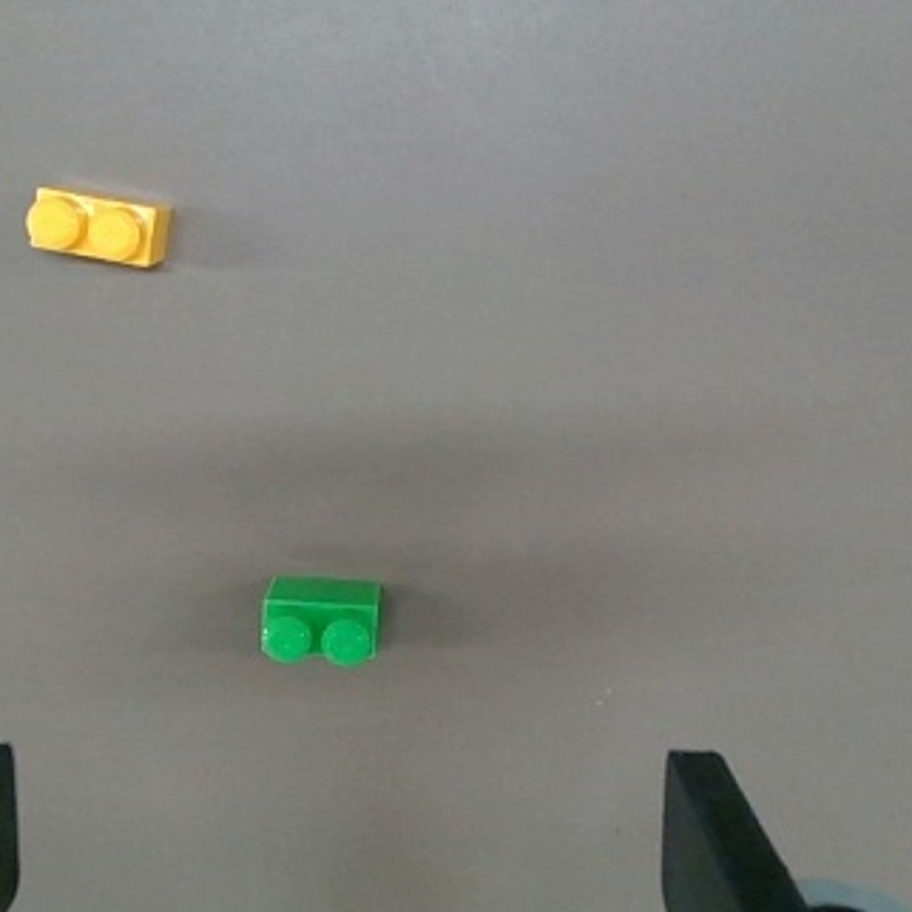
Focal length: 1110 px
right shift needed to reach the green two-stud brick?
no
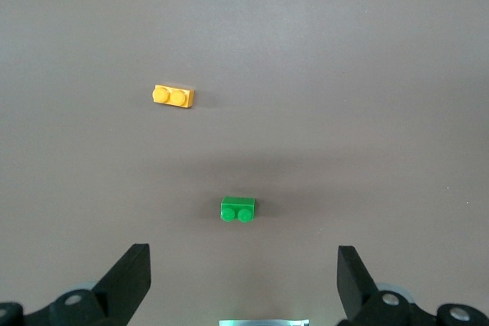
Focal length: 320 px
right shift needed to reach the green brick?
no
